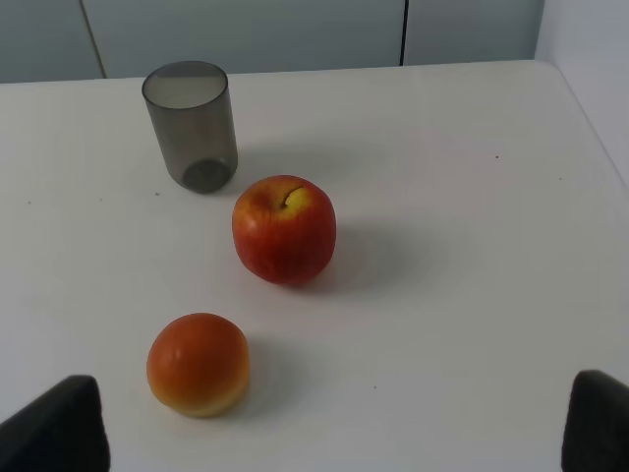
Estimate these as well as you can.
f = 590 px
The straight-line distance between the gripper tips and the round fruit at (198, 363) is 257 millimetres.
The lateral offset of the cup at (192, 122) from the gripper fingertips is 98 millimetres to the left.
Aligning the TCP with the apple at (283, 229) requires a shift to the left.
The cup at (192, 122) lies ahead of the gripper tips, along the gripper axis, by 368 millimetres.
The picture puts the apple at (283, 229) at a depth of 410 millimetres.
